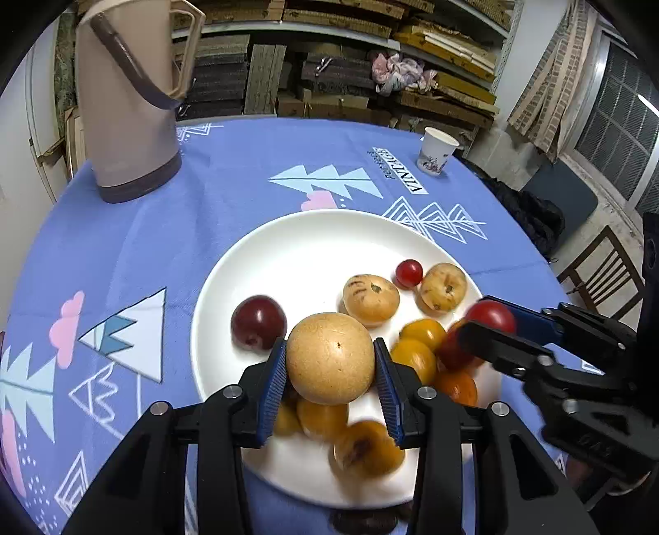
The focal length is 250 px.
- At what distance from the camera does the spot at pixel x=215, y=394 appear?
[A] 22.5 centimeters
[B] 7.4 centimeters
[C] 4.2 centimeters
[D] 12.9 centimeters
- [B]
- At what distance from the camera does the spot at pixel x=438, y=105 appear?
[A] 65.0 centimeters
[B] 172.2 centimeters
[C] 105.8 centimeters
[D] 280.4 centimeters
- [C]
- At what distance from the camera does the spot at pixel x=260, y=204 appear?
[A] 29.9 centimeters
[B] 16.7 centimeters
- [A]
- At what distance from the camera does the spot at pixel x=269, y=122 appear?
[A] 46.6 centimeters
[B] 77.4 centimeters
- [A]
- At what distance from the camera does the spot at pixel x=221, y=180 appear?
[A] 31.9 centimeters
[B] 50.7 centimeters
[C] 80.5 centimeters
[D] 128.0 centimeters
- [A]
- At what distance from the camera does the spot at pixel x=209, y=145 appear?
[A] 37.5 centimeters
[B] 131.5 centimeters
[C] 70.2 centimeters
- [A]
